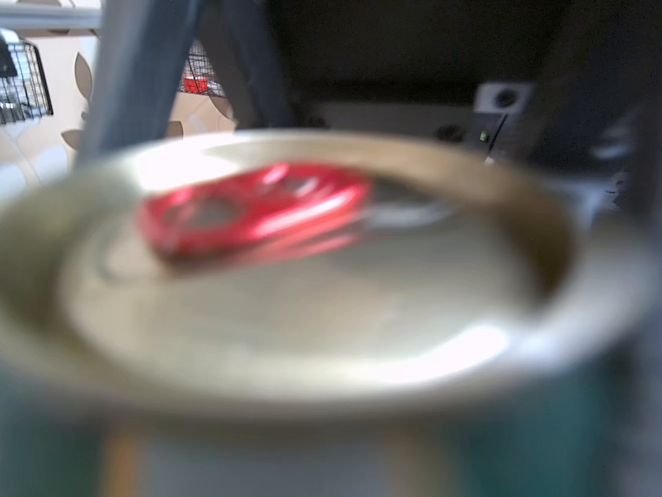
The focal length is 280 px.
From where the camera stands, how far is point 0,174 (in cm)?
45.8

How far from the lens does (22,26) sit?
449 millimetres

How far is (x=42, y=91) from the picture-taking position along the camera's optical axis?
0.361 metres

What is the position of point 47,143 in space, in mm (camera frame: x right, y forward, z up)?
(-585, 527, 202)

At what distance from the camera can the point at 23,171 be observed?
0.492 metres

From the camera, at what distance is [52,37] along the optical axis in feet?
1.662

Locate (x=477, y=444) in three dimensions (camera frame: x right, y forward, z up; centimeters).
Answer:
(2.0, 4.0, -2.5)

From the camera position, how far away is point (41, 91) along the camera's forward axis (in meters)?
0.359

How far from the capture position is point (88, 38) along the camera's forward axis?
0.571m

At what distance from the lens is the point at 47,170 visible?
0.534 meters

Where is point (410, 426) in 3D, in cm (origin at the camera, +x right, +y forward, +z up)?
(1.0, 3.5, -2.1)

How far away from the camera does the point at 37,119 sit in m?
0.363
